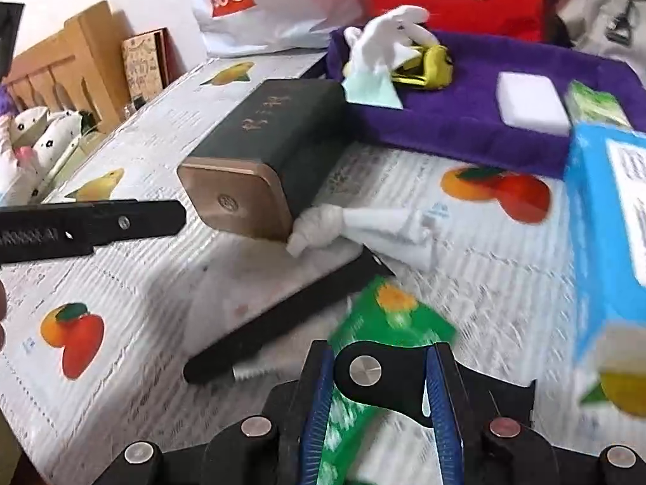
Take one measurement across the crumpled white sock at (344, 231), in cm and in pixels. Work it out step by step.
Physical span ≈ 9.2 cm
Edges: (292, 226), (433, 242)
Span in the image = √((433 − 292)² + (242 − 226)²) = 142 px
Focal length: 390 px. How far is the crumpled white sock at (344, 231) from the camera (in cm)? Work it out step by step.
Depth = focal length × physical span / span in the image = 390 × 9.2 / 142 = 25.3 cm
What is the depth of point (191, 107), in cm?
41.9
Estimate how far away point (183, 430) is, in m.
0.181
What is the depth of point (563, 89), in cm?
36.1
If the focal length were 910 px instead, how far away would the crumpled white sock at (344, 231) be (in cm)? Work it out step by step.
Depth = focal length × physical span / span in the image = 910 × 9.2 / 142 = 59.0 cm
